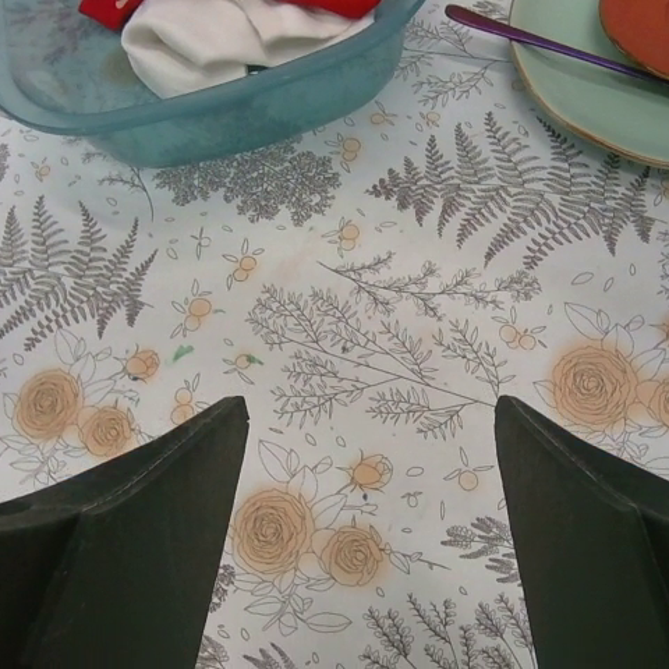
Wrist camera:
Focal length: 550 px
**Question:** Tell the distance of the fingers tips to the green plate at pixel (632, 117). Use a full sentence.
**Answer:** Measured at the fingertips, my distance to the green plate is 25 centimeters.

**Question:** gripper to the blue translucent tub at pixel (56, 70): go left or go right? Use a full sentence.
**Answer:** With the gripper as reference, the blue translucent tub sits to the left.

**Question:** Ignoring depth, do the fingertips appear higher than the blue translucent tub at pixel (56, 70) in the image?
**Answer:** No.

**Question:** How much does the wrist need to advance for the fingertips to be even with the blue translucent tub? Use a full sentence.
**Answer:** The gripper's remaining advance to be level with the blue translucent tub is 31 centimeters.

